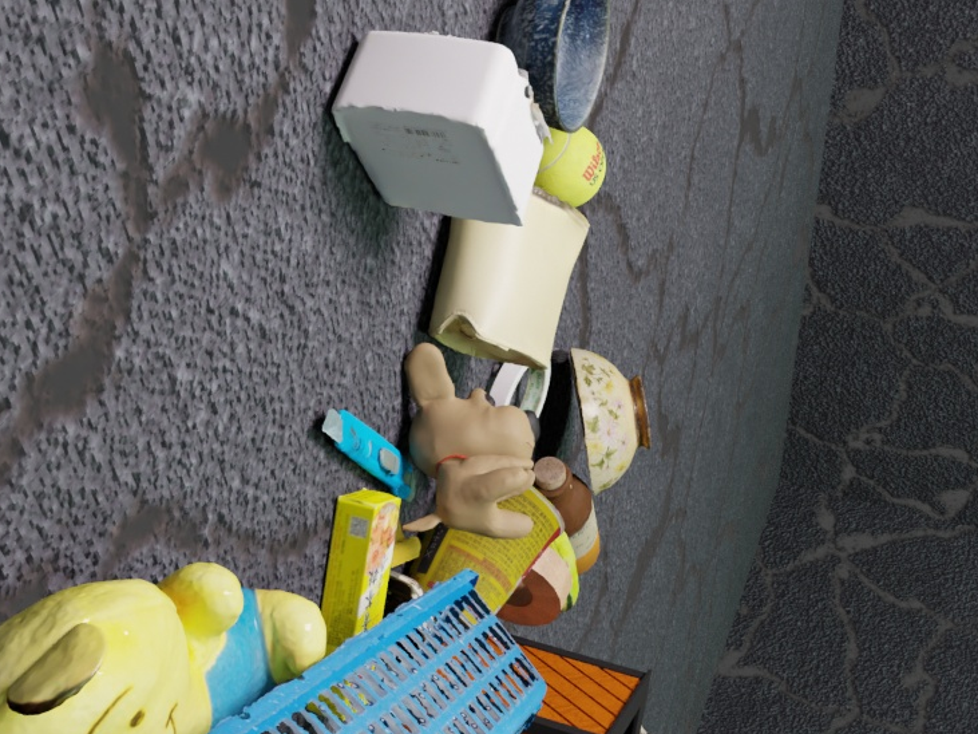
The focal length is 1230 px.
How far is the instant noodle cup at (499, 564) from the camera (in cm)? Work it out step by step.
Edge pixels: (412, 574), (577, 574)
Physical size ≈ 12.6 cm
Size in pixels = 577 − 412 = 165 px
Distance = focal length × physical size / size in pixels = 1230 × 12.6 / 165 = 93.9 cm
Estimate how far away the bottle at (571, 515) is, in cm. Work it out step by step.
Edge pixels: (540, 458), (594, 564)
Physical size ≈ 11.3 cm
Size in pixels = √((594 − 540)² + (564 − 458)²) = 119 px
Distance = focal length × physical size / size in pixels = 1230 × 11.3 / 119 = 116.8 cm
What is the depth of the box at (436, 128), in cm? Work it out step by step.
Edge pixels: (333, 117), (541, 117)
Physical size ≈ 11.8 cm
Size in pixels = 541 − 333 = 208 px
Distance = focal length × physical size / size in pixels = 1230 × 11.8 / 208 = 69.8 cm
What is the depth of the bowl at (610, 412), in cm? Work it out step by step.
Edge pixels: (580, 348), (601, 493)
Physical size ≈ 14.0 cm
Size in pixels = √((601 − 580)² + (493 − 348)²) = 147 px
Distance = focal length × physical size / size in pixels = 1230 × 14.0 / 147 = 117.1 cm
